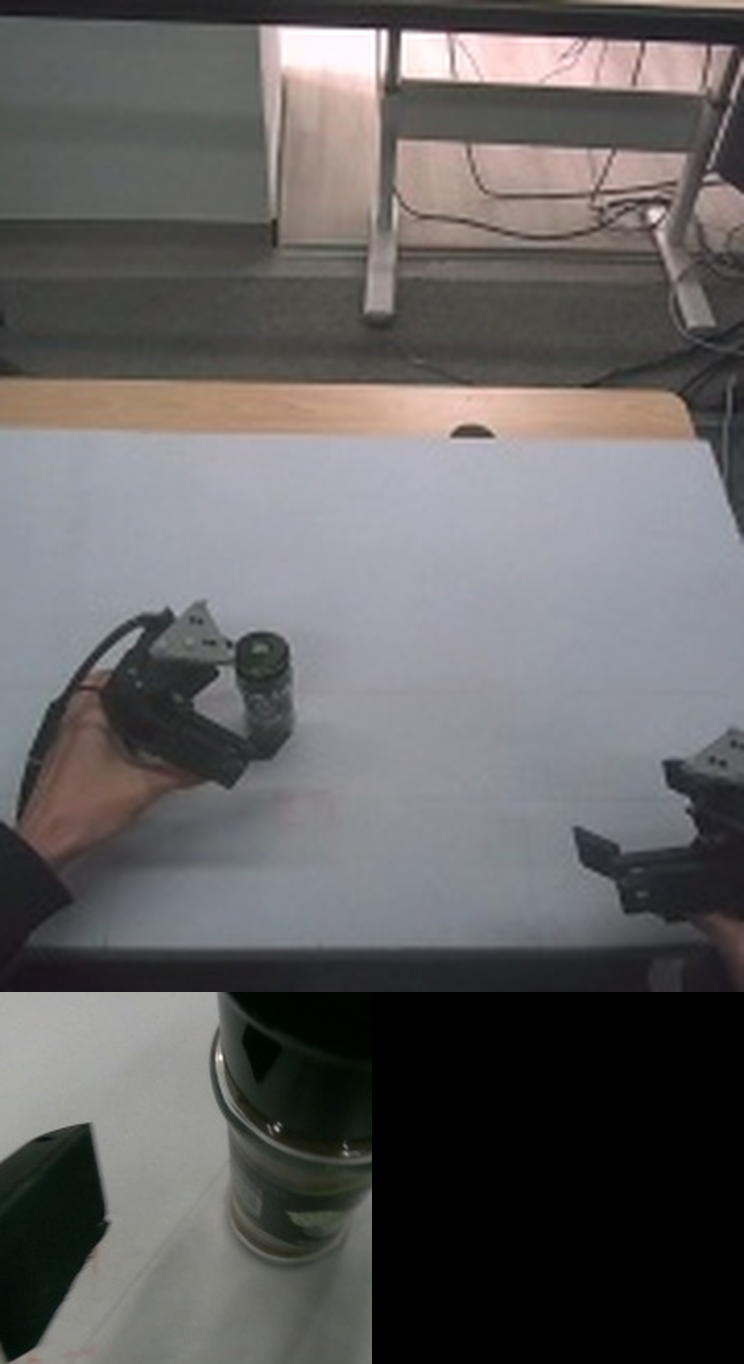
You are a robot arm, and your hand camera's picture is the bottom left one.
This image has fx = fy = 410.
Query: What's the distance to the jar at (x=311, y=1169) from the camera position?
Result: 57mm
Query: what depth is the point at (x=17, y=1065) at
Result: 175mm
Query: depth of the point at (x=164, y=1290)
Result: 130mm
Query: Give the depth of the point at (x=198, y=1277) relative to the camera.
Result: 130mm
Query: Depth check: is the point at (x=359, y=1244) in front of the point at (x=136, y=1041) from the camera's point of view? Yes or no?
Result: Yes
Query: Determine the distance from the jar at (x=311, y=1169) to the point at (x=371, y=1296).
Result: 84mm
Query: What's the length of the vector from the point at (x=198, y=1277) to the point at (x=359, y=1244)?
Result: 55mm
